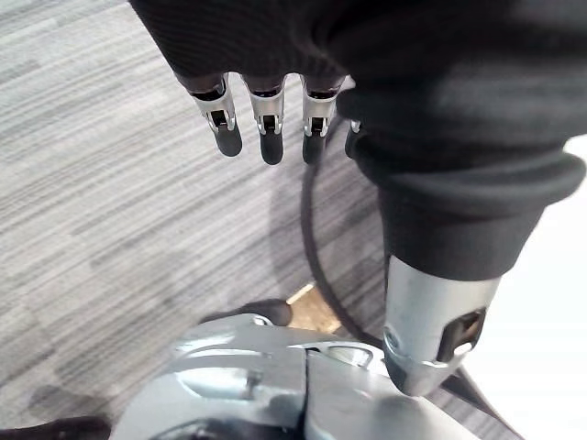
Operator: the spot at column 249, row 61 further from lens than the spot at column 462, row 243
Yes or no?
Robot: Yes.
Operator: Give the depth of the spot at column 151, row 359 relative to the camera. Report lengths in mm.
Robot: 515 millimeters.
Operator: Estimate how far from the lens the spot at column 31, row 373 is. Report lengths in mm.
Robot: 467 millimeters.
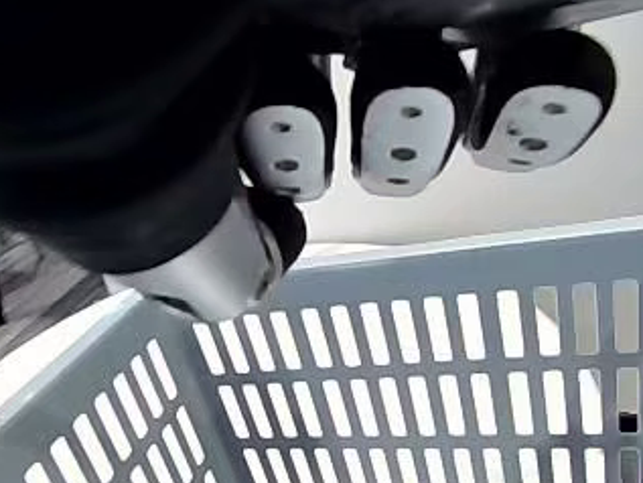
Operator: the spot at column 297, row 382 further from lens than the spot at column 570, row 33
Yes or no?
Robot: Yes.
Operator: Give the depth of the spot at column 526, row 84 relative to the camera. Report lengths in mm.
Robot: 81 millimeters.
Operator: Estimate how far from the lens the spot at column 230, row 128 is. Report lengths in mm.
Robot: 72 millimeters.
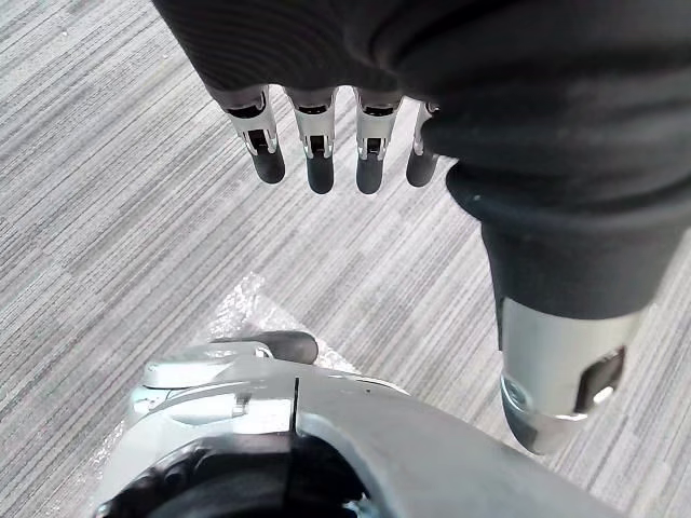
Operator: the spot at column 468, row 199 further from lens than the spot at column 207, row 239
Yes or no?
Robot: No.
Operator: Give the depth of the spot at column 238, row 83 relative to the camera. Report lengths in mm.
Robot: 93 millimeters.
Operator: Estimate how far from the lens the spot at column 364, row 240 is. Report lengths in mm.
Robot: 571 millimeters.
